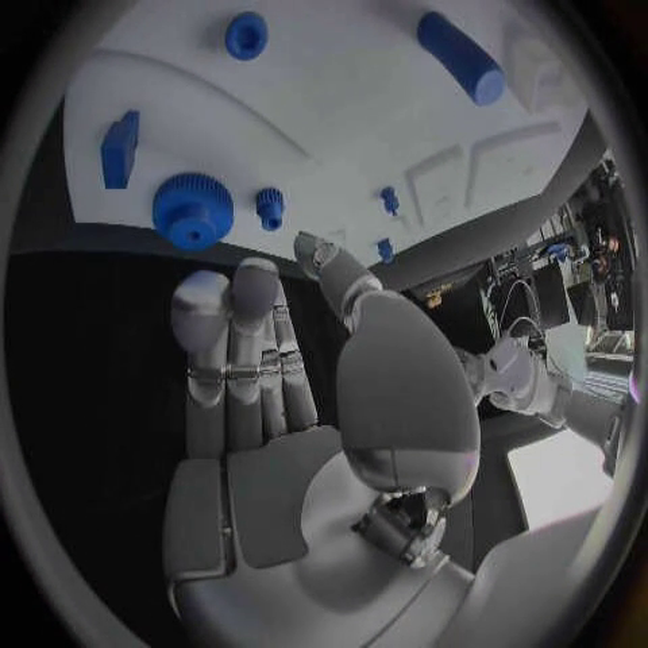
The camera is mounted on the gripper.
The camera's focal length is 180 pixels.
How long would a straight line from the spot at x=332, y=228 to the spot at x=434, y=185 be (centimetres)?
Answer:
11.3
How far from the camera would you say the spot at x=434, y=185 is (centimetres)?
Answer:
13.2
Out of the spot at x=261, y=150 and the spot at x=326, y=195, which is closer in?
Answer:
spot at x=261, y=150
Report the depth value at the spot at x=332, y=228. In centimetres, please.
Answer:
19.3
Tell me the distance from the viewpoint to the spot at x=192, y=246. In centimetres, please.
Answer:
11.6
